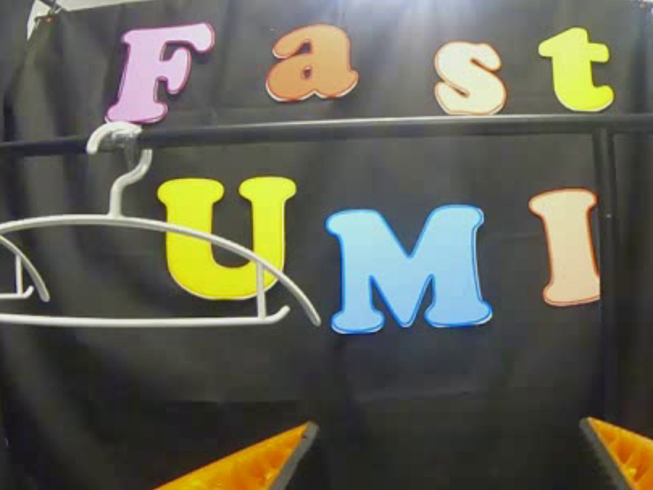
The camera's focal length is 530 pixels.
Depth to the spot at (650, 8), please. In m, please. Roughly is fine. Tell me briefly. -> About 1.07 m from the camera.
What depth does the camera see the spot at (142, 400) at, in m? Roughly is fine. Tell me briefly. -> Roughly 1.06 m from the viewpoint.
Give me the range from the camera to the spot at (197, 261). In m, please. Roughly is fine. Answer in a sentence. -> I'd say 1.11 m.
Is the separation between the spot at (331, 36) and the camera under 2 m? -> Yes.
